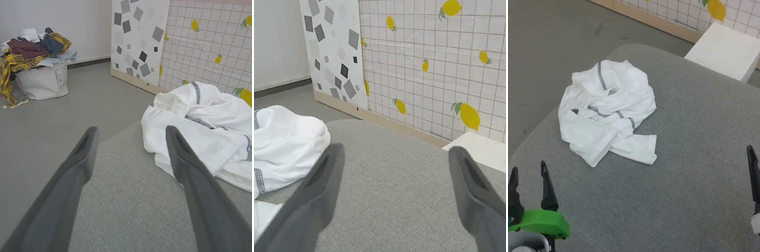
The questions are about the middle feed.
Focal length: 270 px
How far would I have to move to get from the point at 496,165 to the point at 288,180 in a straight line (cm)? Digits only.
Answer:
62.8
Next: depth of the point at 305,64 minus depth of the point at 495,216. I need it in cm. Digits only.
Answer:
200.4
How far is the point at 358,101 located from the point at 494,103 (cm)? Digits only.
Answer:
74.6
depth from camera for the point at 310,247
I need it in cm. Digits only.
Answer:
7.6
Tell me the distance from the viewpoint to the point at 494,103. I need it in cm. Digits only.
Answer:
86.4
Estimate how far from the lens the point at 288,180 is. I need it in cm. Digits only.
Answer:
36.5
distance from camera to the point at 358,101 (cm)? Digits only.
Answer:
142.4
